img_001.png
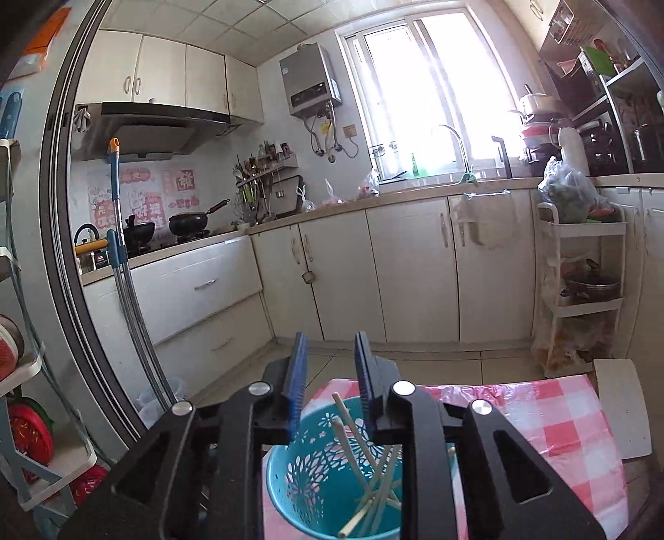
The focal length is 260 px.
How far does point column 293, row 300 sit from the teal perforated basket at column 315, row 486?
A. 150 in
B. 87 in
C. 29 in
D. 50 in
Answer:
D
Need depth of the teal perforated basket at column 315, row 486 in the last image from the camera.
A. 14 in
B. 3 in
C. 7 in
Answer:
C
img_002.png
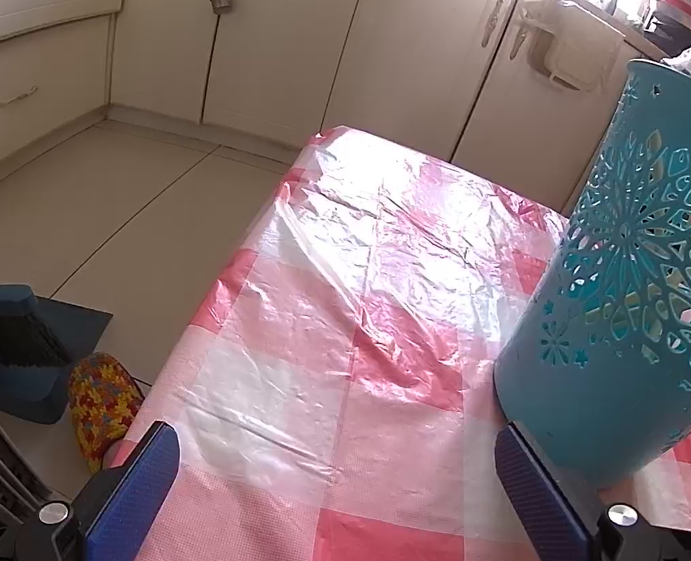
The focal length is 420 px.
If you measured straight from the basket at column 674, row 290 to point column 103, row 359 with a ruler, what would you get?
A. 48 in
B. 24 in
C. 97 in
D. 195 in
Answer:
B
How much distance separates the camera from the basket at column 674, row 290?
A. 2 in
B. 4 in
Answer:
B
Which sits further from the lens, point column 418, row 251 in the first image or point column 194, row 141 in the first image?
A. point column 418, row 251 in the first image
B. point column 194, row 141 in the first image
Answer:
B
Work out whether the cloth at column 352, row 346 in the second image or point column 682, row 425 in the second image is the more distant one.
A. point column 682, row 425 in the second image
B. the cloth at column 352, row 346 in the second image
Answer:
B
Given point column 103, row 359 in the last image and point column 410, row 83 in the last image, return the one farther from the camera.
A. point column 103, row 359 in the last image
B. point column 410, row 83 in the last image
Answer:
B
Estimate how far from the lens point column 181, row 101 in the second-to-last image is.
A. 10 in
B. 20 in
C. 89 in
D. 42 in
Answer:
D
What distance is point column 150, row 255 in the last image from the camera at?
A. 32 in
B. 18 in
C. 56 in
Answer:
A
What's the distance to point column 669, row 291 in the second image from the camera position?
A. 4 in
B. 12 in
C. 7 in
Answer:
A
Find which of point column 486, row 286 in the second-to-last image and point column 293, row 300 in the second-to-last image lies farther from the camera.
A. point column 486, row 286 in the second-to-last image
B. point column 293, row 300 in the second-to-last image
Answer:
B
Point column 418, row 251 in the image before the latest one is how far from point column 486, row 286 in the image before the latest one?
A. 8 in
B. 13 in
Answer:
B
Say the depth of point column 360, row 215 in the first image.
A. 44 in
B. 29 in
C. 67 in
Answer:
A
